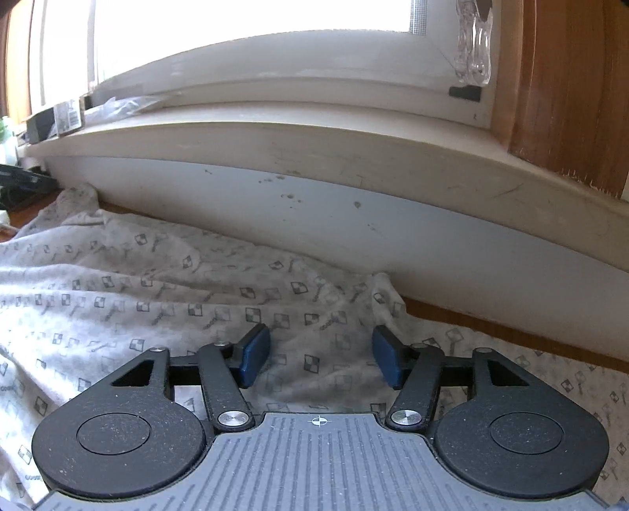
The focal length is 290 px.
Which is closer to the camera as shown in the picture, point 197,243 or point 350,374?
point 350,374

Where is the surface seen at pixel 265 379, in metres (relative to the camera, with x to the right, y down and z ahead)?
(-0.026, 0.052, 0.127)

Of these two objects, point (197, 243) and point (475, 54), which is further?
point (197, 243)

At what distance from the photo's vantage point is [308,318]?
0.505ft

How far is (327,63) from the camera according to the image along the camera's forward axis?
19.2cm

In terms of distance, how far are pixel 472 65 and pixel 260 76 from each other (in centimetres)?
17.3

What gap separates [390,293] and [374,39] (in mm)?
187

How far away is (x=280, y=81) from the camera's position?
0.211 metres

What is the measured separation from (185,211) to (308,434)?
232 mm

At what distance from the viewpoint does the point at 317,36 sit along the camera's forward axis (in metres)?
0.181

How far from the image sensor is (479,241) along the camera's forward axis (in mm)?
150

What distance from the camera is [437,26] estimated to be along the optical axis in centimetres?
14.8

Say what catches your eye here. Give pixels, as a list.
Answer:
- window sill (315, 138)

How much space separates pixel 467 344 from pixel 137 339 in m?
0.182

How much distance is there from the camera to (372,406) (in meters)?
0.122

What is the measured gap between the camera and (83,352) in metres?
0.122

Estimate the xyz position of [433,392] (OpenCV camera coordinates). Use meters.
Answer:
(0.030, 0.033, 0.069)

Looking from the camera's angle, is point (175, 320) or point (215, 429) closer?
point (215, 429)
